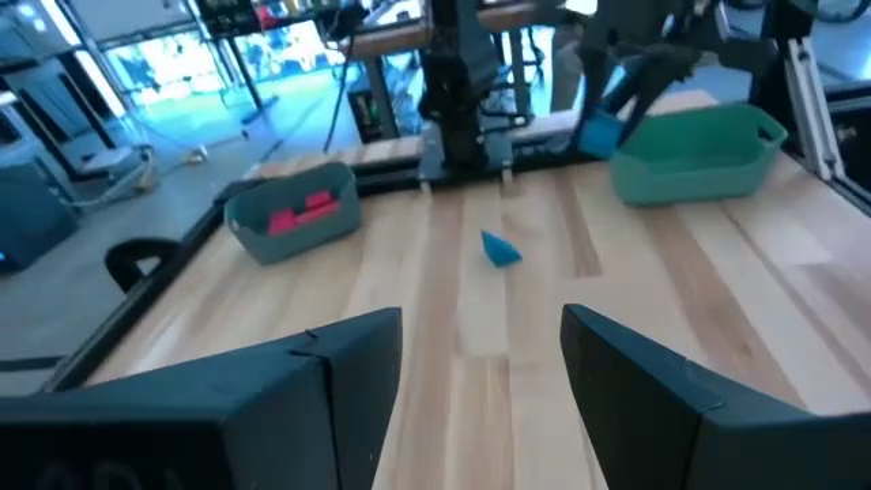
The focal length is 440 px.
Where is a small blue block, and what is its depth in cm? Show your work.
Pixel: (500, 251)
Endpoints: (482, 234), (511, 263)
Size in the image = √((511 - 482)² + (263 - 234)²) = 41 px
Real size ≈ 4.0 cm
Depth = focal length × real size / size in the image = 440 × 4.0 / 41 = 42.9 cm
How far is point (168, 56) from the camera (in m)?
4.068
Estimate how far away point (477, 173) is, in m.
0.566
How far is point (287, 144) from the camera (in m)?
3.339
